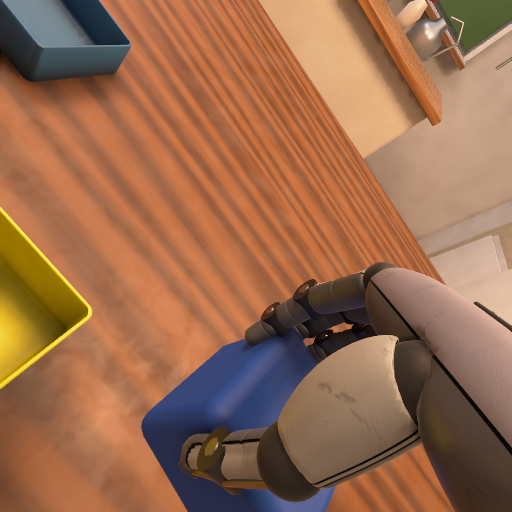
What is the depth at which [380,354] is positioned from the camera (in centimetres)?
7.5

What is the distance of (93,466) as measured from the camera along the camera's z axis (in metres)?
0.263

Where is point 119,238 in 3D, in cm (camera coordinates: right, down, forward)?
(-14.5, -1.9, 35.8)

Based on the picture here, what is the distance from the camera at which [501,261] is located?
2.367 m

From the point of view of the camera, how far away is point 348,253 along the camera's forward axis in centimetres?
72.4

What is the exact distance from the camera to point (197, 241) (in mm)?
434

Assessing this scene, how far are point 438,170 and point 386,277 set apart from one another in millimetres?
3726

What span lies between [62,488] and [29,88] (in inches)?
14.76

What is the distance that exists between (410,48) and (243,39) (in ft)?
5.888

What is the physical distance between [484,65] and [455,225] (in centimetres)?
143.7

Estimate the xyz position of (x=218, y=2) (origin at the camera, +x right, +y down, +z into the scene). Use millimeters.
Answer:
(-86, -582, 774)

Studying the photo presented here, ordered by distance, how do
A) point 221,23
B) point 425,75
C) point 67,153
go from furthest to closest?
point 425,75 → point 221,23 → point 67,153

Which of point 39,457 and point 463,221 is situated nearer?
point 39,457

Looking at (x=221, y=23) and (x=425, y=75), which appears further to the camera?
(x=425, y=75)

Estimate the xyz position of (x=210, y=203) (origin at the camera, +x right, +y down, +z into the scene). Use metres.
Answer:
(-0.065, -0.075, 0.480)

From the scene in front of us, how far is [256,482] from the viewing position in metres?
0.091

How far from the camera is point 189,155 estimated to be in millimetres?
490

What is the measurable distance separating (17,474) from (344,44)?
6.598ft

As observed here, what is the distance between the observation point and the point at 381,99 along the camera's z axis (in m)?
1.757

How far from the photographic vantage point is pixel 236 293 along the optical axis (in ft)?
1.460

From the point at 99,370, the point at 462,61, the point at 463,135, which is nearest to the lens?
the point at 99,370

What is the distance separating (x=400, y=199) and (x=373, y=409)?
12.690 feet

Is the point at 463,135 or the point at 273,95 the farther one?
the point at 463,135
